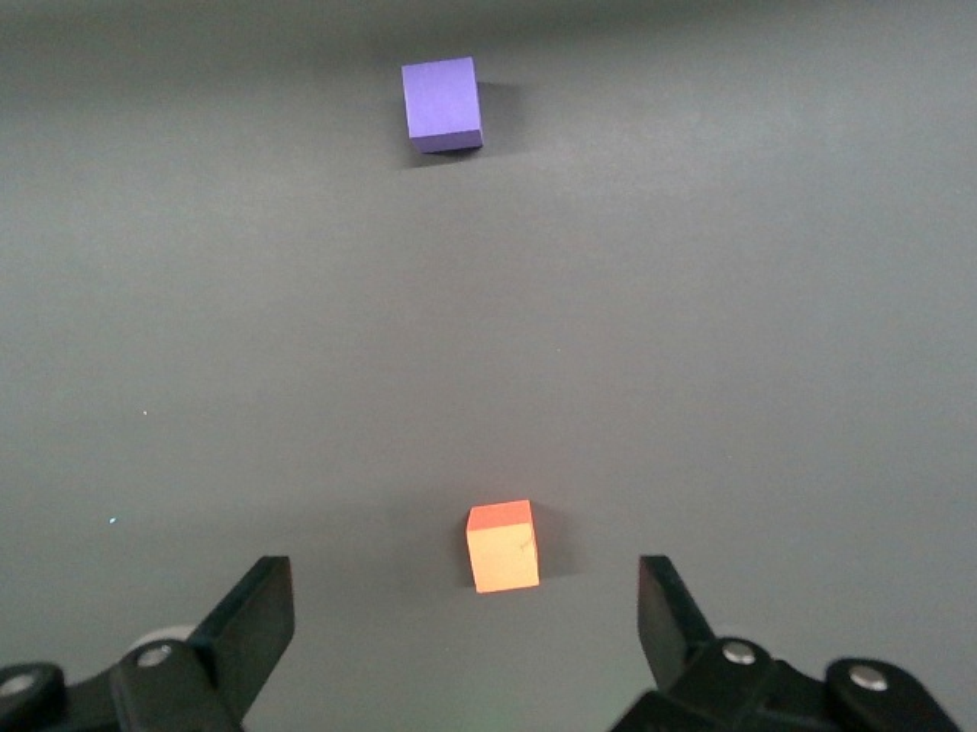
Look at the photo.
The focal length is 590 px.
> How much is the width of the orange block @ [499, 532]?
6.3 centimetres.
